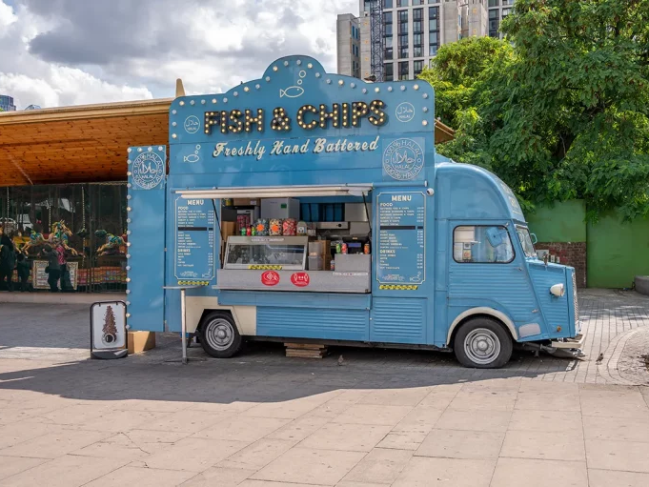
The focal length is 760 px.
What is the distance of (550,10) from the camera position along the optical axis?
21.1 metres

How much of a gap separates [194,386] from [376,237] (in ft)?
11.4

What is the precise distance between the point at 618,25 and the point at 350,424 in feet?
57.8

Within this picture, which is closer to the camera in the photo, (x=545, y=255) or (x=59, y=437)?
(x=59, y=437)

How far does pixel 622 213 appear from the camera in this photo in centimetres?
2177

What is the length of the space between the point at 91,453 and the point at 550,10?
60.7 ft

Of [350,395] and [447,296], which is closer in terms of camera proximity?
[350,395]

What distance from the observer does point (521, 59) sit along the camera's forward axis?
21.6 metres

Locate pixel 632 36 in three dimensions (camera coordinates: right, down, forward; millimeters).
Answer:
(8675, -5829, 21543)

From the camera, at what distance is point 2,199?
21.5 m

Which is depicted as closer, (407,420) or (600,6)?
(407,420)

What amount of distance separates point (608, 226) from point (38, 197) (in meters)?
16.6

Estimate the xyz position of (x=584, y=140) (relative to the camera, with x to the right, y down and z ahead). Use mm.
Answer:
(7492, -2965, 21997)

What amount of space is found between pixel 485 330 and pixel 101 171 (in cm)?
1334

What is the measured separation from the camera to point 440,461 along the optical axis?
253 inches

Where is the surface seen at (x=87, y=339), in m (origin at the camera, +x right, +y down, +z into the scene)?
(-4.61, 1.87, 14.71)

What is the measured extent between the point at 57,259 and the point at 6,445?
14.5 metres

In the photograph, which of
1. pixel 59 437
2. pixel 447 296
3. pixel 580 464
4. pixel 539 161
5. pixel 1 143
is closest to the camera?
pixel 580 464

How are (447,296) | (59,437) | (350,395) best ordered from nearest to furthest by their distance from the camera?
(59,437) → (350,395) → (447,296)

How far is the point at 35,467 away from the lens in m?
6.42

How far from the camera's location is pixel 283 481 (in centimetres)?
595

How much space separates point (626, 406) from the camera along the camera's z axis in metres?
8.42

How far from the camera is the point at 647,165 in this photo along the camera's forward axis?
793 inches
